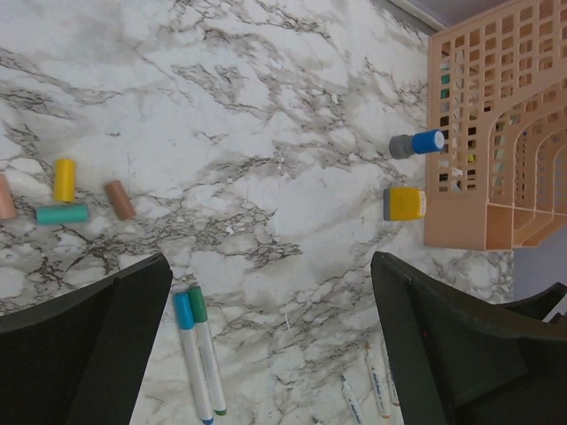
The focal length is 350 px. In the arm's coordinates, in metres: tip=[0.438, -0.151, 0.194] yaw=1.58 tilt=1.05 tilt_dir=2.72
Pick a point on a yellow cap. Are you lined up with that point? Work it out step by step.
Yellow cap: pixel (64, 188)
Spot straight below the gripper: (152, 246)
Error right in the picture: about -0.065 m
Error up in the picture: about 0.044 m
Picture right, in the arm's axes = (cos(yaw), sin(yaw)) = (cos(1.58), sin(1.58)) = (-0.009, 1.000)
Picture up, in the arm's axes = (-sin(yaw), cos(yaw)) = (-1.000, -0.009)
Move = error right * picture right + error up * picture up = -0.065 * (-0.009, 1.000) + 0.044 * (-1.000, -0.009) = (-0.043, -0.065) m
Target = tip + move = (0.438, -0.151) + (-0.043, -0.065) = (0.395, -0.216) m
Distance to move = sqrt((-0.043)^2 + (-0.065)^2) = 0.078 m
Lined up (within 0.02 m)? 0.078 >= 0.02, so no
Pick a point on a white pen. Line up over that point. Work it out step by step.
White pen: pixel (355, 409)
Spot straight below the gripper: (152, 246)
Error right in the picture: about 0.246 m
Error up in the picture: about -0.211 m
Picture right, in the arm's axes = (cos(yaw), sin(yaw)) = (cos(1.58), sin(1.58)) = (-0.009, 1.000)
Picture up, in the arm's axes = (-sin(yaw), cos(yaw)) = (-1.000, -0.009)
Move = error right * picture right + error up * picture up = 0.246 * (-0.009, 1.000) + (-0.211) * (-1.000, -0.009) = (0.209, 0.248) m
Target = tip + move = (0.438, -0.151) + (0.209, 0.248) = (0.647, 0.097) m
Distance to move = sqrt(0.209^2 + 0.248^2) = 0.324 m
Lined up before moving (within 0.02 m)? 0.324 >= 0.02, so no
